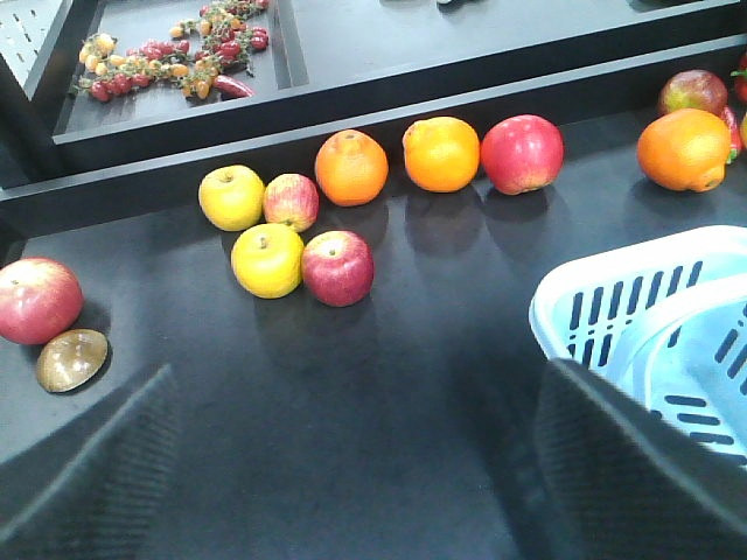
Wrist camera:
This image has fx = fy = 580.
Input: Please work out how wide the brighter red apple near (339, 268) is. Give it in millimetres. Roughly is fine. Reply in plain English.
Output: I'd say 74 mm.
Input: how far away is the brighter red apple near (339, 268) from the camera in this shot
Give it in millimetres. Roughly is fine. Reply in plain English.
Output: Looks like 583 mm.
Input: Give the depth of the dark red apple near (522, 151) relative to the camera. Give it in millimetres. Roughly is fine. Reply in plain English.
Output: Somewhere near 651 mm.
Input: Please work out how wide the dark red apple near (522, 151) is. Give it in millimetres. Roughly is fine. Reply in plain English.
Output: That'd be about 93 mm.
